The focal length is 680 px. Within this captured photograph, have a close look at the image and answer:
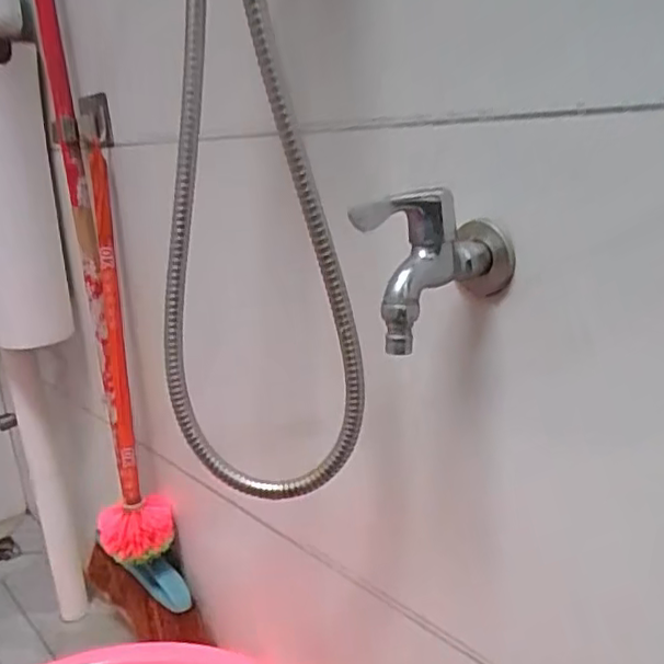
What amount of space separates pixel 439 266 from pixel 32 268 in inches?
31.11

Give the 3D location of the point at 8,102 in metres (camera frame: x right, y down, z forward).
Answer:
(-0.426, -0.302, 0.900)

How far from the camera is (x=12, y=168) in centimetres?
94.8

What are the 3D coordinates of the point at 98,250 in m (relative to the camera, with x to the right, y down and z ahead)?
(-0.282, -0.099, 0.825)

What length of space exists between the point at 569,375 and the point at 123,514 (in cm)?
65.4

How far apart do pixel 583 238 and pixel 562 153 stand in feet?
0.158

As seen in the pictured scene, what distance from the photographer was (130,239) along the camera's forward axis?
37.12 inches

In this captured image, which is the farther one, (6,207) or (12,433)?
(12,433)

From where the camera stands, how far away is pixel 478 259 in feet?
1.363

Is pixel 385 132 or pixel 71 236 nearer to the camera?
pixel 385 132

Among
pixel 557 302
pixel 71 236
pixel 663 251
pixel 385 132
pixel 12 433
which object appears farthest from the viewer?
pixel 12 433

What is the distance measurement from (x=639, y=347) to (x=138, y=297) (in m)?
0.792

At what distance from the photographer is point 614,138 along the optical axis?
13.71 inches

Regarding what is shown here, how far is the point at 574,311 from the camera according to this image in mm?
393

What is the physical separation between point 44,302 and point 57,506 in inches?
16.08

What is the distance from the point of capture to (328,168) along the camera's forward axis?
55.0 centimetres

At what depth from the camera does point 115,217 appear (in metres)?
0.848

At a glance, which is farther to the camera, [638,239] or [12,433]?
[12,433]

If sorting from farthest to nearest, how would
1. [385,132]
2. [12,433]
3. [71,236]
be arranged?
[12,433], [71,236], [385,132]

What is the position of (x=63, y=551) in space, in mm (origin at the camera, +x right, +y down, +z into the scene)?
(-485, 396, 1232)

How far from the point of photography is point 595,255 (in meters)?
0.377

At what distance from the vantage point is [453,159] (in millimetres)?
470

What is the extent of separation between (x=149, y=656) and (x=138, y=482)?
8.31 inches
